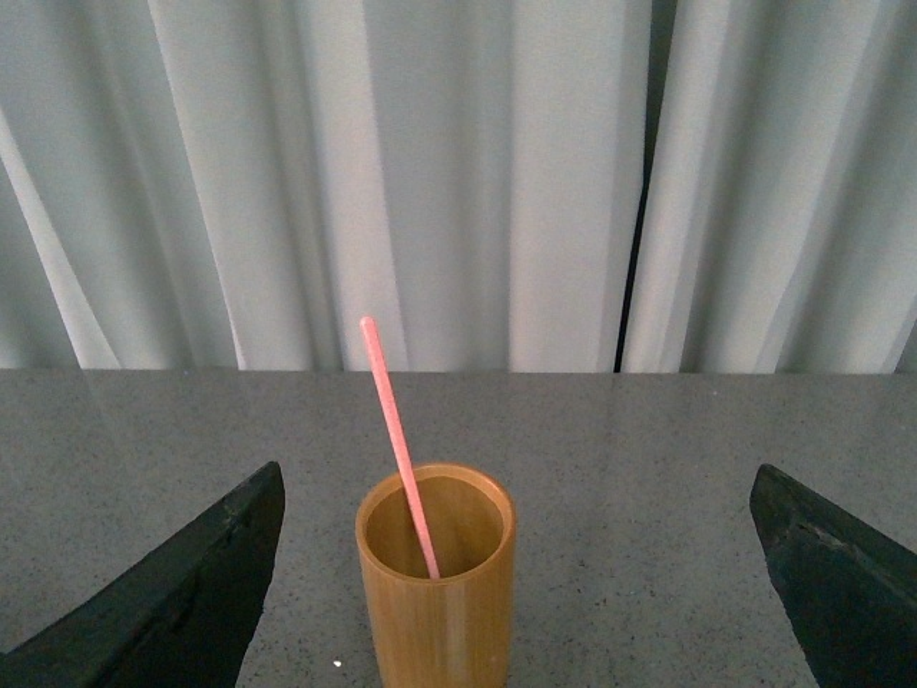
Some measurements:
Question: The distance from the gripper fingertips to the chopstick is what?
[1] 42.9 centimetres
[2] 21.9 centimetres
[3] 11.2 centimetres
[4] 5.7 centimetres
Answer: [2]

Question: What's the straight-line gap from fingertip to the holder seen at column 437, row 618?
[1] 38.6 centimetres
[2] 19.6 centimetres
Answer: [2]

